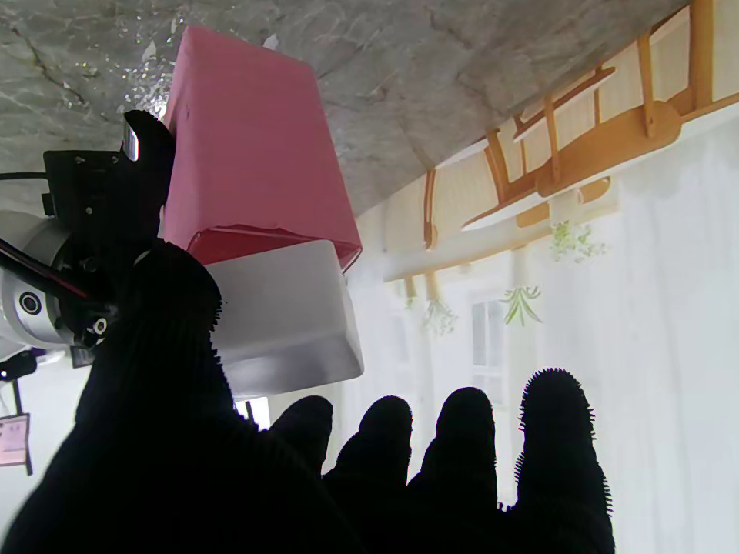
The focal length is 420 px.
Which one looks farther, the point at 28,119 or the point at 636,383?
the point at 636,383

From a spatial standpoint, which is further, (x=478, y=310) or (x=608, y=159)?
(x=478, y=310)

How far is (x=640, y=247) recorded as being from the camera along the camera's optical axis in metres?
0.422

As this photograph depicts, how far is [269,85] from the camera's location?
0.175 metres

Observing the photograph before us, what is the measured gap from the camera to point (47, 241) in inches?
8.76

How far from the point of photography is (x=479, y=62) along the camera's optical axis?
420mm

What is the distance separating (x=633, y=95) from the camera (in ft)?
1.466

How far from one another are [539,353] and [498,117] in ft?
1.019

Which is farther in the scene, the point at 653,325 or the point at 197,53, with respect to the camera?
the point at 653,325

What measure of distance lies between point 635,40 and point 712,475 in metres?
0.415

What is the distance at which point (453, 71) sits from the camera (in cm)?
42.6

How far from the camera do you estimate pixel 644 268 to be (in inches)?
16.40

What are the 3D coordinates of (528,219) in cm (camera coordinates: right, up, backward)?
(20.8, 7.5, -56.5)

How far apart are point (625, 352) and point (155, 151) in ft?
1.465

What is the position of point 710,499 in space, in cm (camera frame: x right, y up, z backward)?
(27.8, -18.2, -34.9)

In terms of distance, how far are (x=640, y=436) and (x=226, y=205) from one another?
1.444 feet

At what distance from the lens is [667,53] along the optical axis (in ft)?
1.367

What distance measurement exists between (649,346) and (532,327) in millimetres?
147

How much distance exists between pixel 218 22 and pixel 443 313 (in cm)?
54.9

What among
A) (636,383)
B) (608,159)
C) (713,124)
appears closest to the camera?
(713,124)

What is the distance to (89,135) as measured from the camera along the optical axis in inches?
15.01

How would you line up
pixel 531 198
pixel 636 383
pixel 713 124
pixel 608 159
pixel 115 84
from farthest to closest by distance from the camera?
pixel 531 198 → pixel 608 159 → pixel 636 383 → pixel 713 124 → pixel 115 84

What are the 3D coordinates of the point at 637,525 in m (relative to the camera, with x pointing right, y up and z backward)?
(0.249, -0.232, -0.397)
